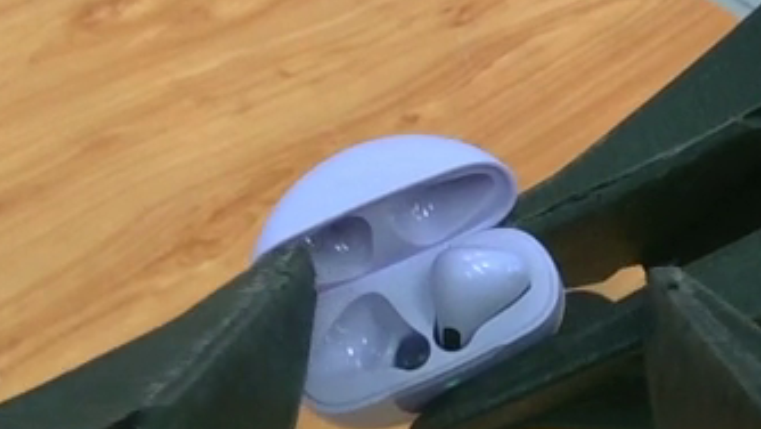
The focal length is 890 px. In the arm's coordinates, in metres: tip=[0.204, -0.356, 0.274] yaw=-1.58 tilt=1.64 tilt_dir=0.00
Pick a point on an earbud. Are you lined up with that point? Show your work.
Earbud: at (479, 281)
Where the gripper would land, going straight down: (472, 280)
Offset right in the image ≈ 0.001 m
Offset up in the image ≈ -0.002 m
Image right, in the arm's axes = (cos(yaw), sin(yaw)) = (cos(-1.58), sin(-1.58)) = (-0.009, -1.000)
Image up, in the arm's axes = (-sin(yaw), cos(yaw)) = (1.000, -0.009)
Move = offset right × image right + offset up × image up = 0.001 × (-0.009, -1.000) + (-0.002) × (1.000, -0.009) = (-0.002, -0.001) m
New position = tip + move = (0.204, -0.356) + (-0.002, -0.001) = (0.202, -0.357) m
Length of the move = √((-0.002)² + (-0.001)²) = 0.002 m
Lined up (within 0.02 m)? 0.002 < 0.02, so yes
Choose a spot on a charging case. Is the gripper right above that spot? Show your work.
Charging case: at (388, 201)
Where the gripper would land, going straight down: (472, 280)
Offset right in the image ≈ -0.015 m
Offset up in the image ≈ 0.007 m
Image right, in the arm's axes = (cos(yaw), sin(yaw)) = (cos(-1.58), sin(-1.58)) = (-0.009, -1.000)
Image up, in the arm's axes = (-sin(yaw), cos(yaw)) = (1.000, -0.009)
Move = offset right × image right + offset up × image up = -0.015 × (-0.009, -1.000) + 0.007 × (1.000, -0.009) = (0.007, 0.015) m
New position = tip + move = (0.204, -0.356) + (0.007, 0.015) = (0.211, -0.341) m
Length of the move = √(0.007² + 0.015²) = 0.017 m
Lined up (within 0.02 m)? 0.017 < 0.02, so yes
